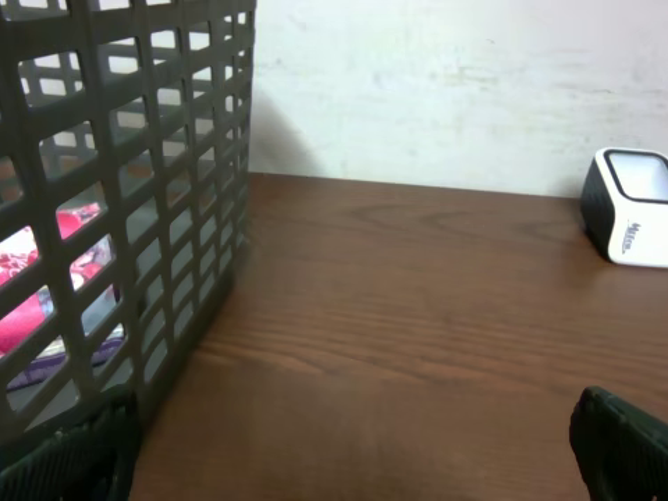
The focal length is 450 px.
the surface at 645,365 distance to camera ... 33 cm
the surface at 256,441 camera depth ... 27 cm
distance from camera to the surface at 256,265 ... 42 cm
the surface at 651,233 z distance from camera ... 42 cm
d(the surface at 302,31, the surface at 596,365) ... 44 cm
more distant of the surface at 56,425 / the surface at 302,31 ... the surface at 302,31
spatial distance the surface at 256,441 to the surface at 256,265 ... 18 cm
